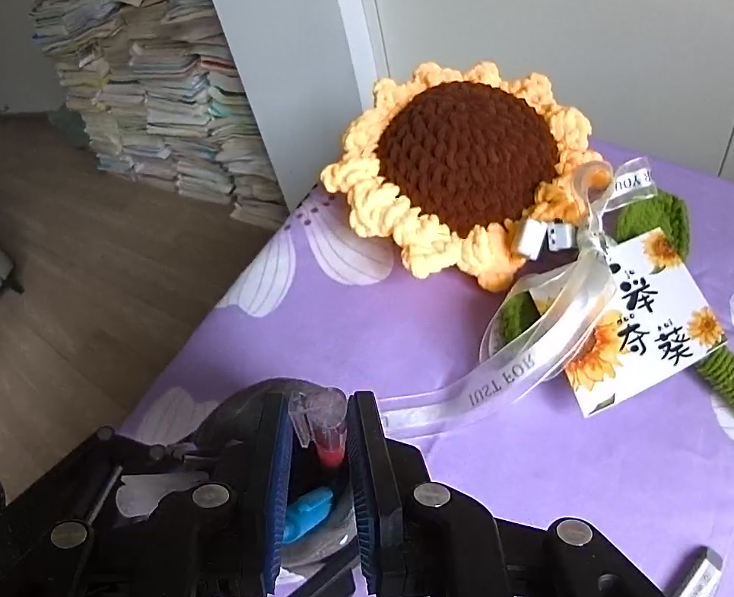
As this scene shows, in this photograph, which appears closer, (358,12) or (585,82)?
(585,82)

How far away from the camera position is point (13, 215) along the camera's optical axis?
1479mm

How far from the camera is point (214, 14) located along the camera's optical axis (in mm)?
707

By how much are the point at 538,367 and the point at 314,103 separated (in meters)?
0.616

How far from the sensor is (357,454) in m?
0.097

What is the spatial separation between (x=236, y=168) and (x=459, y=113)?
33.83 inches

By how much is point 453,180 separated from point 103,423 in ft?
3.026

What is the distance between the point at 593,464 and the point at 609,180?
0.178 m

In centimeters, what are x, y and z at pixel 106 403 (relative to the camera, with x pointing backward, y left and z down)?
(-91.1, 57.5, 24.0)

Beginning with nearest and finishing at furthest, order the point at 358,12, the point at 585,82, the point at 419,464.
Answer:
the point at 419,464 < the point at 585,82 < the point at 358,12

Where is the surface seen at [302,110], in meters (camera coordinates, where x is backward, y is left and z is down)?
(-0.729, 0.103, -0.312)

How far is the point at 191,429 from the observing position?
27.7cm

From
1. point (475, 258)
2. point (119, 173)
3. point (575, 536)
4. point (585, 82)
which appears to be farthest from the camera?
point (119, 173)

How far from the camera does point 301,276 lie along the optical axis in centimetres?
34.4

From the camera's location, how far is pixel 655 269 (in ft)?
0.841

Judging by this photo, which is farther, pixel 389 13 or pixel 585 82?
pixel 389 13

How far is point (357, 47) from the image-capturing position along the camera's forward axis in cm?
60.8

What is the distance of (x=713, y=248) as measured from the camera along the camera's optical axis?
296 millimetres

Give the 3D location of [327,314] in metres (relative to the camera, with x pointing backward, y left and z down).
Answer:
(-0.320, 0.027, 0.011)

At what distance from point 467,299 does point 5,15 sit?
2555mm

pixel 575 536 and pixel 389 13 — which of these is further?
pixel 389 13

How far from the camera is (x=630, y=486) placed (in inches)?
8.54

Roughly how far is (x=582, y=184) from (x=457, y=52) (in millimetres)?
413
